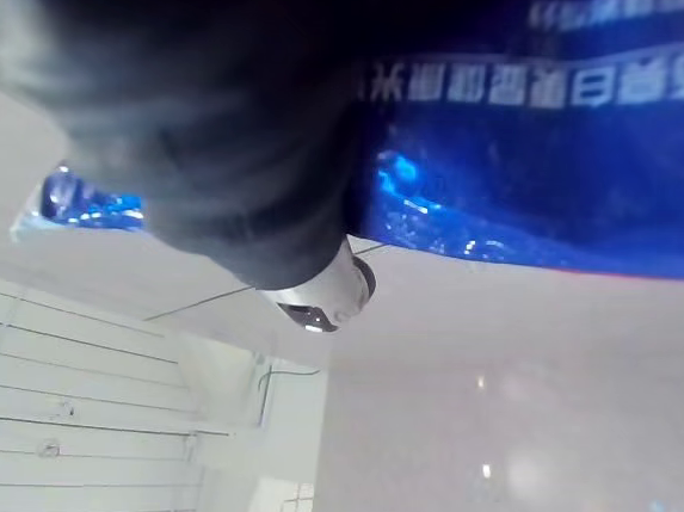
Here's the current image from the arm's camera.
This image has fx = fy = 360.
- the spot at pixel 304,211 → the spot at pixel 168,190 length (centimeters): 3.0
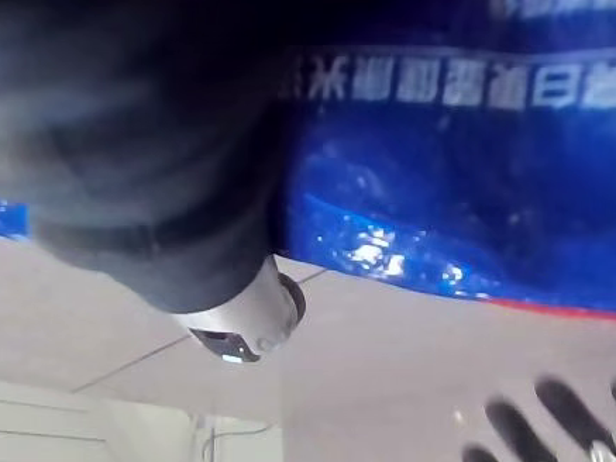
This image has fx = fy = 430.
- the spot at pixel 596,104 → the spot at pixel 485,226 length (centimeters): 2.3
